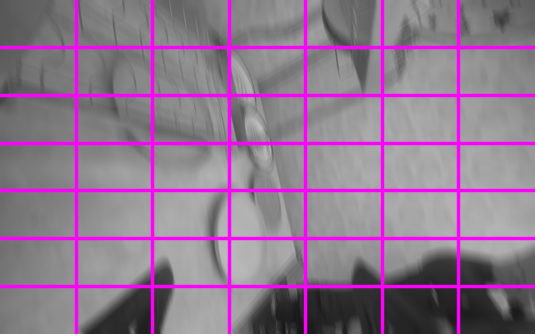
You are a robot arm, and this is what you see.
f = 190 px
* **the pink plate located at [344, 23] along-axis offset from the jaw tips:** 0.310m
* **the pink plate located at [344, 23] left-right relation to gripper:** right
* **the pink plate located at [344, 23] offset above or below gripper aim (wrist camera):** 0.147m up
